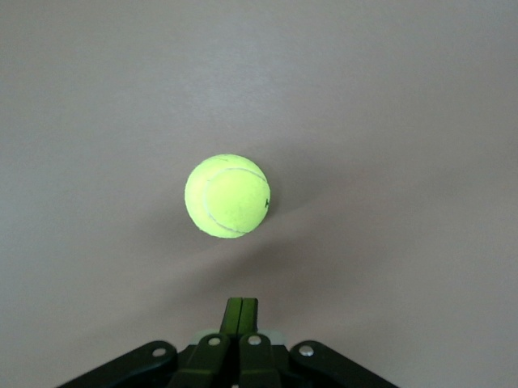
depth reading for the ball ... 22.4 cm
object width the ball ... 6.4 cm
